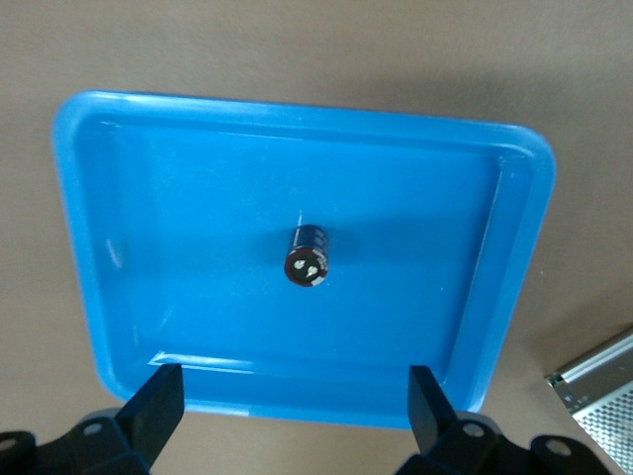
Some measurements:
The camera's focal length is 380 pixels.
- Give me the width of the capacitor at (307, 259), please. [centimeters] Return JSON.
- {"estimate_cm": 2.6}
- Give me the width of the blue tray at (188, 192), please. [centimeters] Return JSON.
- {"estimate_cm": 33.2}
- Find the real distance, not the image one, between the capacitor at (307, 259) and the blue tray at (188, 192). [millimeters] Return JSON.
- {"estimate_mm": 109}
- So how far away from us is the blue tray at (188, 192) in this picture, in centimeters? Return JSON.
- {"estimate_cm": 29.0}
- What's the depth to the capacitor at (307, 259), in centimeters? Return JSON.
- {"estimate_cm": 25.7}
